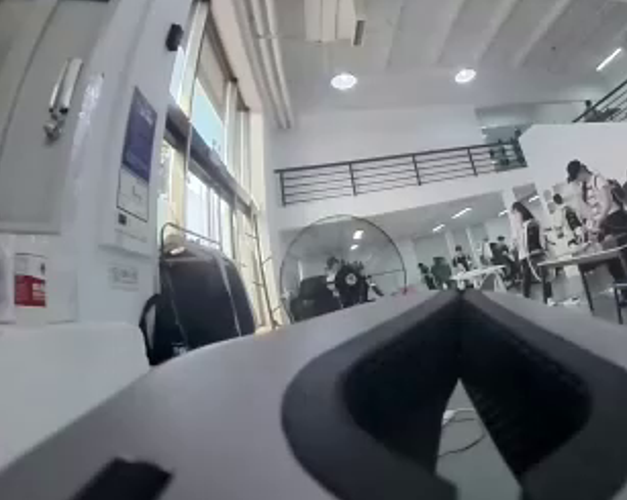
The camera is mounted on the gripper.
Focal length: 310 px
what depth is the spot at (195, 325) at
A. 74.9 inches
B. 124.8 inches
A. 74.9 inches
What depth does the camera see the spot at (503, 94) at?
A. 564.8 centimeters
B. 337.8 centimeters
A. 564.8 centimeters
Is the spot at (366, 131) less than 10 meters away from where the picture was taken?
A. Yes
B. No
A. Yes
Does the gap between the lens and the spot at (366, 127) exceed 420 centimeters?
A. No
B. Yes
B. Yes
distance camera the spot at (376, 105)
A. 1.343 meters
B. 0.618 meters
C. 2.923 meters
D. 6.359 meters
D. 6.359 meters
